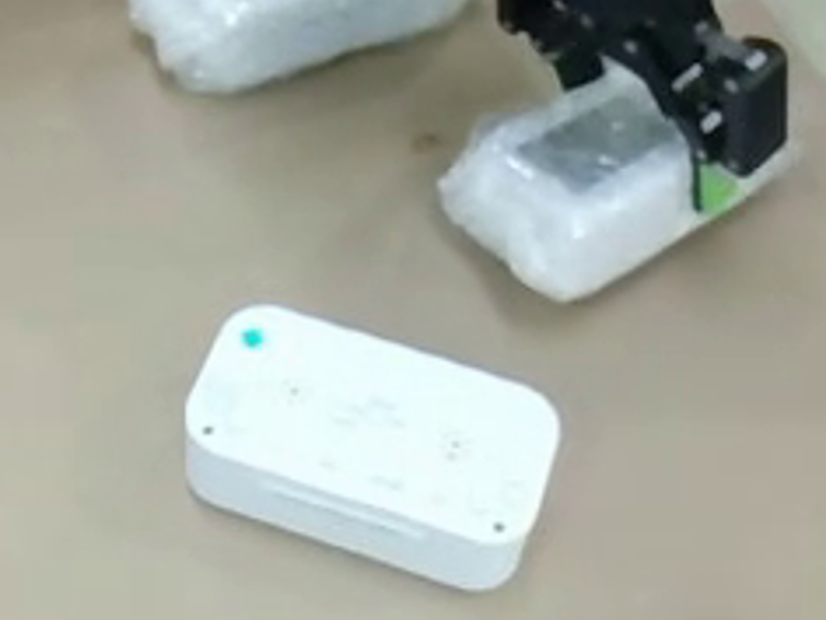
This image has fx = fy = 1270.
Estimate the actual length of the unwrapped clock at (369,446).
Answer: 13.3 cm
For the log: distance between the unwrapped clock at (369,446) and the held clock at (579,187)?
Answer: 15.1 cm
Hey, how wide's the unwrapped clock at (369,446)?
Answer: 7.9 cm
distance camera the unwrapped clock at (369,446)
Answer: 46.1 cm
